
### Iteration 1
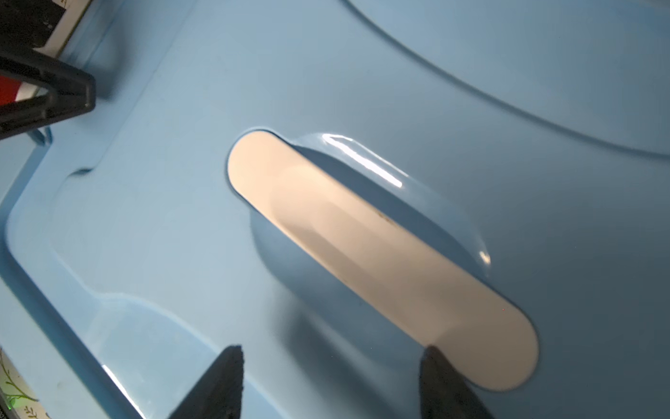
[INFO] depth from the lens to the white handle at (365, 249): 10.5 cm
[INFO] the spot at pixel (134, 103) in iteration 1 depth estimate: 13.3 cm
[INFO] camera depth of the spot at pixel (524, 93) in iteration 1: 9.7 cm

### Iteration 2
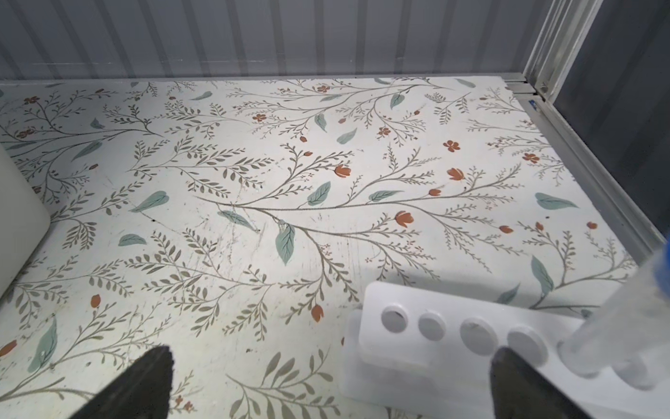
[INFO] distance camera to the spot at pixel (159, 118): 36.5 cm
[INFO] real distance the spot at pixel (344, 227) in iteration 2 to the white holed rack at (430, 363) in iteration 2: 12.8 cm
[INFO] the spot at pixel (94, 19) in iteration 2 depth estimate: 40.6 cm
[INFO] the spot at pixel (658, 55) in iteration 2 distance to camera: 29.8 cm
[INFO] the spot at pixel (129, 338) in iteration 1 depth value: 12.7 cm
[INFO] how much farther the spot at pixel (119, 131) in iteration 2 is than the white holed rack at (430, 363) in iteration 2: 19.5 cm
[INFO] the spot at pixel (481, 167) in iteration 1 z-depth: 9.9 cm
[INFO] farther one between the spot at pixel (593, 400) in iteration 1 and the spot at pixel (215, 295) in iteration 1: the spot at pixel (215, 295) in iteration 1
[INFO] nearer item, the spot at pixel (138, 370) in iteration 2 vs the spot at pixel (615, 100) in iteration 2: the spot at pixel (138, 370) in iteration 2
